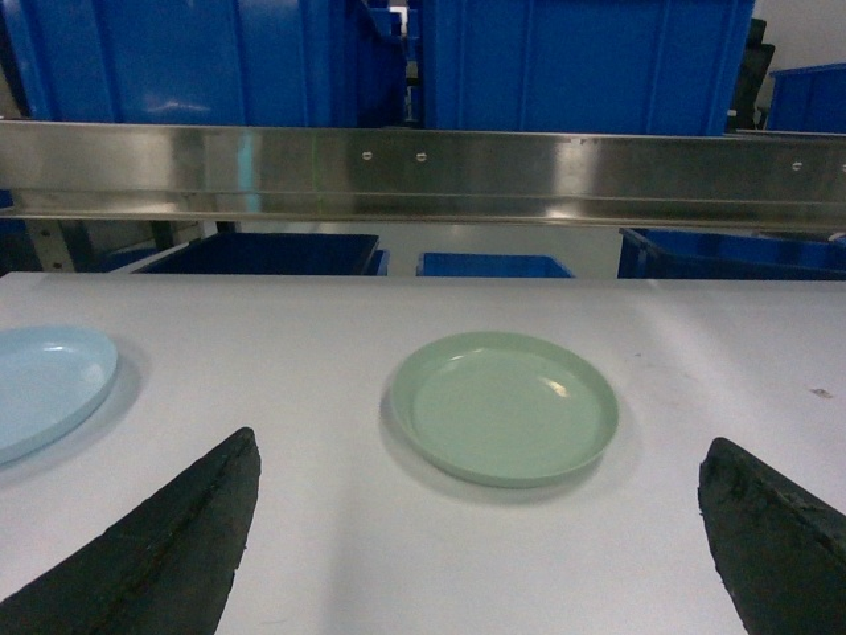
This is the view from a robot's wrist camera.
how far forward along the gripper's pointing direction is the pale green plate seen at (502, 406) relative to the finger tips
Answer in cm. The pale green plate seen at (502, 406): 27.6 cm.
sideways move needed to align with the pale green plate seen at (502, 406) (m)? For the pale green plate seen at (502, 406): 0.046 m to the right.
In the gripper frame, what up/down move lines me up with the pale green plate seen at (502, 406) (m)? The gripper's vertical error to the pale green plate seen at (502, 406), expressed in its own frame, is 0.211 m down.
